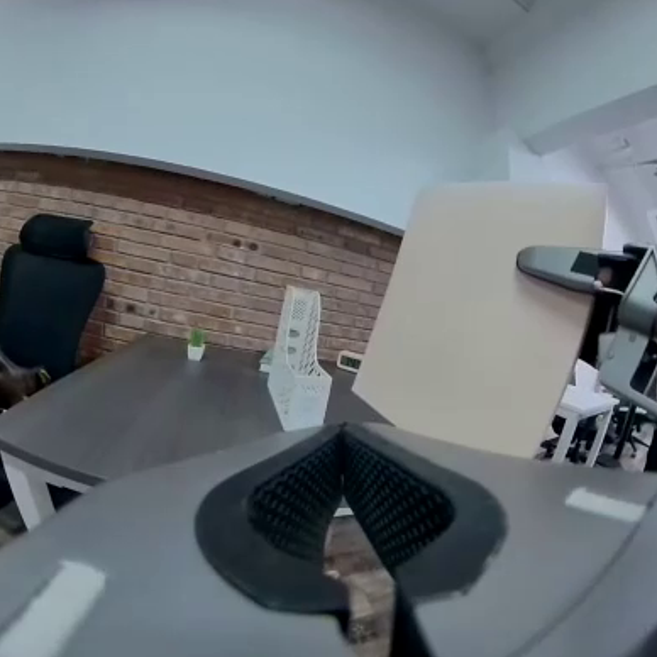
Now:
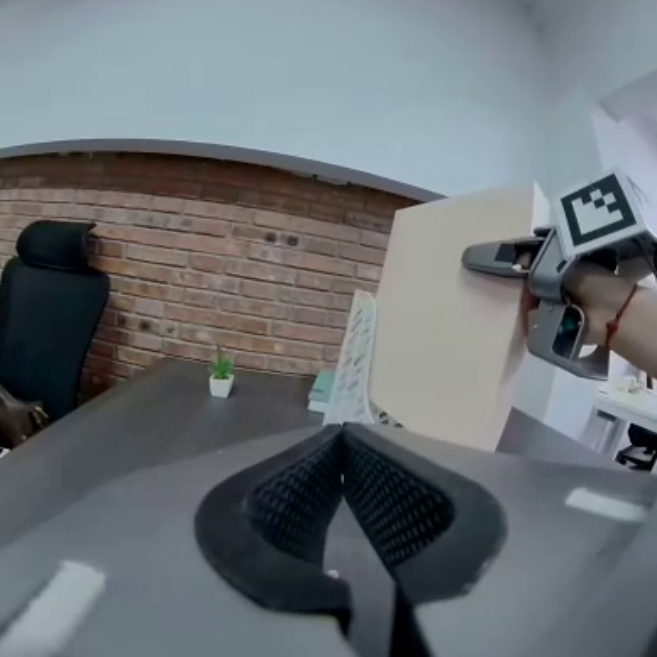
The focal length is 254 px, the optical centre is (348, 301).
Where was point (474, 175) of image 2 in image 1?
[399, 201]
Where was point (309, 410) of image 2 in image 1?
[259, 372]
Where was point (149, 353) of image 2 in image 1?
[133, 330]
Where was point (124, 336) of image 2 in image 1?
[112, 316]
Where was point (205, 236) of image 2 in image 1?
[185, 238]
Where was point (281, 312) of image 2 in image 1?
[242, 301]
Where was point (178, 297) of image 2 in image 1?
[160, 286]
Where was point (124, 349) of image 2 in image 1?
[111, 327]
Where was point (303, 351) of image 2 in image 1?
[258, 332]
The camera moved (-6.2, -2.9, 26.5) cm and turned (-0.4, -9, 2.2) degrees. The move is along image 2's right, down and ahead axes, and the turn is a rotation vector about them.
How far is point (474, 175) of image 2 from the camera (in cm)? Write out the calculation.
Same point in image 1: (399, 201)
Lens distortion: too large to triangulate
Estimated depth: about 80.1 cm
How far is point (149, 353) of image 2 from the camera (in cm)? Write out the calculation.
Same point in image 1: (133, 330)
Lens distortion: too large to triangulate
Estimated depth: about 72.9 cm
